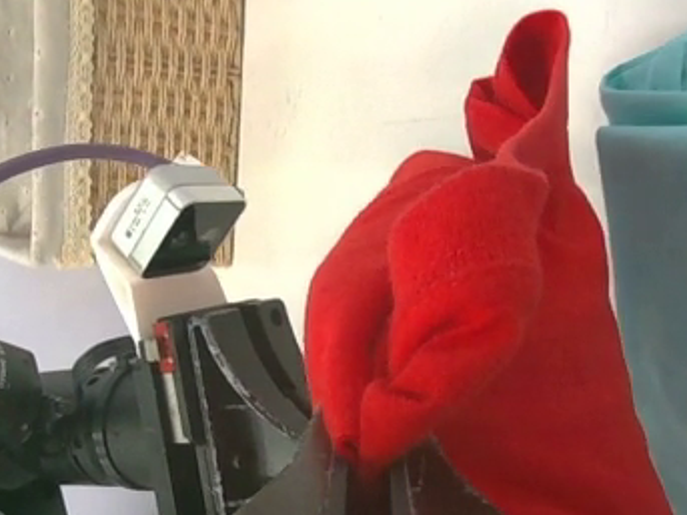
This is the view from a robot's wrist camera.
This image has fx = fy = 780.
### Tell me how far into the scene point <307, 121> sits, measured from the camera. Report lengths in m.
0.639 metres.

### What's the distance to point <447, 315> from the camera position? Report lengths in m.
0.113 metres.

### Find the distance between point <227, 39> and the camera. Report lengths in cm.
73.4 centimetres.

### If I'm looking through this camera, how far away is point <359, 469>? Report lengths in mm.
109 millimetres.

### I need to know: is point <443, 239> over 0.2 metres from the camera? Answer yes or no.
No.

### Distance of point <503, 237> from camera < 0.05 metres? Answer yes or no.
No.

